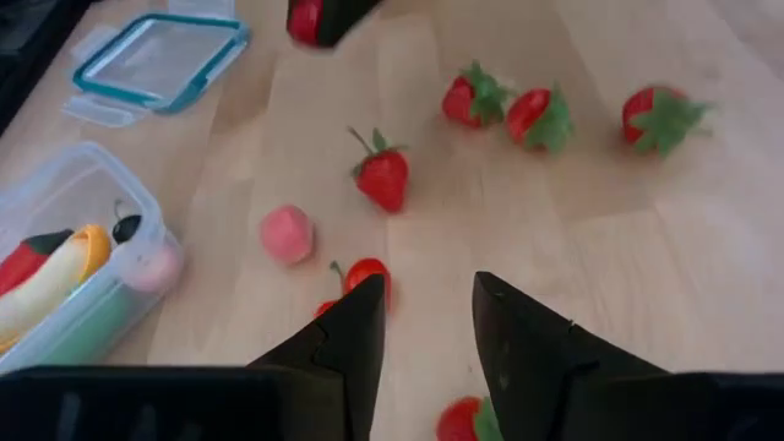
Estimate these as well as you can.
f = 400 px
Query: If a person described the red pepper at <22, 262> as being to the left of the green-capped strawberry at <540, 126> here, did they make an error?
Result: no
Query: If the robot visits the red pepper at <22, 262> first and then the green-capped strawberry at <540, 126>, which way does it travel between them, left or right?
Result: right
